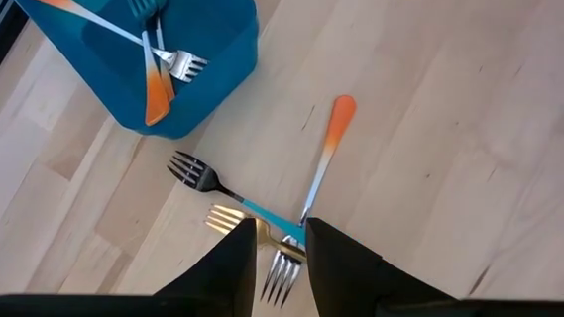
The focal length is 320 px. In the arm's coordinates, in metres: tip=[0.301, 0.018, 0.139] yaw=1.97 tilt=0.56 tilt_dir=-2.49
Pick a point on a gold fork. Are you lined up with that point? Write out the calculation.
Gold fork: pixel (225, 216)
Where the gripper would land: (293, 234)
Error right in the picture ≈ -0.055 m
Error up in the picture ≈ 0.016 m
Picture right, in the arm's axes = (cos(yaw), sin(yaw)) = (cos(1.97), sin(1.97)) = (-0.389, 0.921)
Picture up, in the arm's axes = (-sin(yaw), cos(yaw)) = (-0.921, -0.389)
Move = error right × picture right + error up × picture up = -0.055 × (-0.389, 0.921) + 0.016 × (-0.921, -0.389) = (0.007, -0.057) m
Goal = tip + move = (0.301, 0.018) + (0.007, -0.057) = (0.308, -0.039) m
Length of the move = √(0.007² + (-0.057)²) = 0.057 m
Lined up (within 0.02 m)? 0.057 ≥ 0.02, so no
